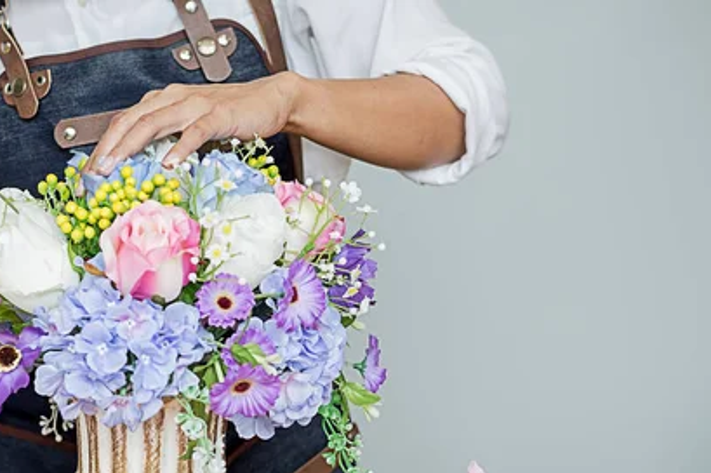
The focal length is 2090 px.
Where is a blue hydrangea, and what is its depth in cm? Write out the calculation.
Location: (117, 353)
Endpoints: (42, 357), (212, 348)
Span in pixels = √((212 - 42)² + (357 - 348)²) = 170 px
Physical span ≈ 13.1 cm
Distance from the camera = focal length · physical span / span in pixels = 2090 · 13.1 / 170 = 161.1 cm
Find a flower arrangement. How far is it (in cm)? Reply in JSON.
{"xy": [145, 301], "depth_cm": 161.6}
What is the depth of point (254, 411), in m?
1.63
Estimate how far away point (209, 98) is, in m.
1.79
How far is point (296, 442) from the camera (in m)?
2.15
